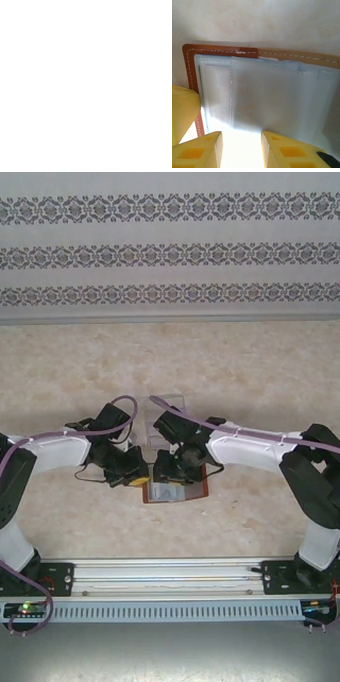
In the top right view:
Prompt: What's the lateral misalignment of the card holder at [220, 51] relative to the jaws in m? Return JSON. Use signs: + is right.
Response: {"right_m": -0.015}

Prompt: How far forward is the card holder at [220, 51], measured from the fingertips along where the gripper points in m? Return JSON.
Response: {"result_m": 0.026}

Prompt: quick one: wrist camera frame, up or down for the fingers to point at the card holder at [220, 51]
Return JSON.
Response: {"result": "up"}

